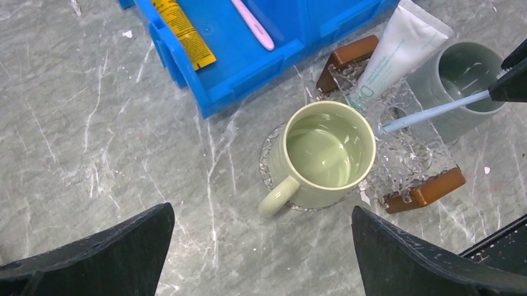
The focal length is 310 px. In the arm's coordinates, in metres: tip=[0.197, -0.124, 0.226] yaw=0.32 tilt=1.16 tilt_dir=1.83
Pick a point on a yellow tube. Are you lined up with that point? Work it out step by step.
Yellow tube: at (199, 53)
Going straight down, the gripper lands at: (244, 240)
Error right in the picture ≈ -0.065 m
Error up in the picture ≈ 0.225 m
Picture right, in the arm's axes = (cos(yaw), sin(yaw)) = (cos(0.32), sin(0.32)) = (0.949, 0.315)
Picture up, in the arm's axes = (-sin(yaw), cos(yaw)) = (-0.315, 0.949)
Move = error right * picture right + error up * picture up = -0.065 * (0.949, 0.315) + 0.225 * (-0.315, 0.949) = (-0.133, 0.193) m
Goal = tip + move = (0.197, -0.124) + (-0.133, 0.193) = (0.064, 0.069) m
Length of the move = sqrt((-0.133)^2 + 0.193^2) = 0.234 m
Lined up (within 0.02 m)? 0.234 >= 0.02, so no
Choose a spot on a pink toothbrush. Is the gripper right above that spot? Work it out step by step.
Pink toothbrush: at (250, 19)
Going straight down, the gripper lands at: (244, 240)
Error right in the picture ≈ -0.002 m
Error up in the picture ≈ 0.284 m
Picture right, in the arm's axes = (cos(yaw), sin(yaw)) = (cos(0.32), sin(0.32)) = (0.949, 0.315)
Picture up, in the arm's axes = (-sin(yaw), cos(yaw)) = (-0.315, 0.949)
Move = error right * picture right + error up * picture up = -0.002 * (0.949, 0.315) + 0.284 * (-0.315, 0.949) = (-0.091, 0.269) m
Goal = tip + move = (0.197, -0.124) + (-0.091, 0.269) = (0.106, 0.145) m
Length of the move = sqrt((-0.091)^2 + 0.269^2) = 0.284 m
Lined up (within 0.02 m)? 0.284 >= 0.02, so no
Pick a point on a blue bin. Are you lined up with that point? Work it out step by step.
Blue bin: at (305, 24)
Going straight down, the gripper lands at: (244, 240)
Error right in the picture ≈ 0.057 m
Error up in the picture ≈ 0.229 m
Picture right, in the arm's axes = (cos(yaw), sin(yaw)) = (cos(0.32), sin(0.32)) = (0.949, 0.315)
Picture up, in the arm's axes = (-sin(yaw), cos(yaw)) = (-0.315, 0.949)
Move = error right * picture right + error up * picture up = 0.057 * (0.949, 0.315) + 0.229 * (-0.315, 0.949) = (-0.018, 0.235) m
Goal = tip + move = (0.197, -0.124) + (-0.018, 0.235) = (0.179, 0.111) m
Length of the move = sqrt((-0.018)^2 + 0.235^2) = 0.236 m
Lined up (within 0.02 m)? 0.236 >= 0.02, so no
